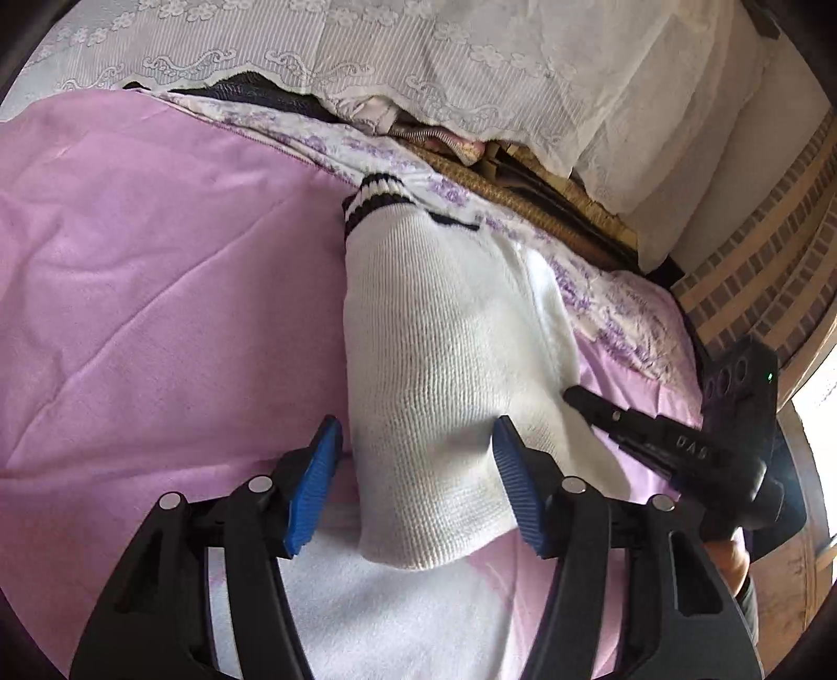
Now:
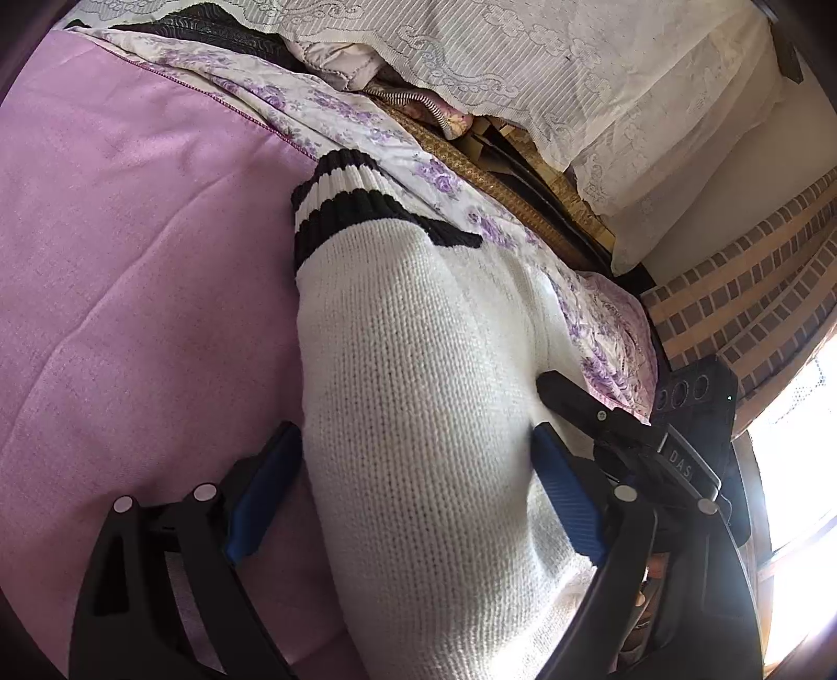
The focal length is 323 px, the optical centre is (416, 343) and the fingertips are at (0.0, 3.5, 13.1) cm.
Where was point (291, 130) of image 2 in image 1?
[332, 166]
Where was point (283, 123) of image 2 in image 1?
[326, 162]
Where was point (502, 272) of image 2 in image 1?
[493, 248]
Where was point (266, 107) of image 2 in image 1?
[312, 152]
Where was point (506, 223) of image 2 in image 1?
[513, 223]
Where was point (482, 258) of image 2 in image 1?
[476, 237]
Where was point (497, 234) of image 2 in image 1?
[502, 230]
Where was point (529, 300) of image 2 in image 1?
[519, 270]
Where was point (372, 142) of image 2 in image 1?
[393, 171]
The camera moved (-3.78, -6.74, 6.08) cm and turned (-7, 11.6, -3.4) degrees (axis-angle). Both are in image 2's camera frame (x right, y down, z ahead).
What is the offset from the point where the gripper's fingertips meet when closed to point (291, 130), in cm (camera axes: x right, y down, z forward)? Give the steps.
In image 1: (332, 166)
Lens distortion: too large to triangulate
Depth by eye ≈ 17.1 cm
Right of the camera ≈ -8.5 cm
Down from the camera ≈ -14.4 cm
From the fingertips = (right, down, depth) − fingertips = (-8.5, -14.4, 17.1) − (0.0, 3.5, 13.1) = (-8.5, -17.9, 4.0) cm
Between the fingers? no
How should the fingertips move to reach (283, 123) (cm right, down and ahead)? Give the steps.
In image 1: (326, 162)
Lens distortion: too large to triangulate
Depth by eye ≈ 16.9 cm
Right of the camera ≈ -9.1 cm
Down from the camera ≈ -15.1 cm
From the fingertips = (right, down, depth) − fingertips = (-9.1, -15.1, 16.9) − (0.0, 3.5, 13.1) = (-9.1, -18.6, 3.8) cm
Between the fingers? no
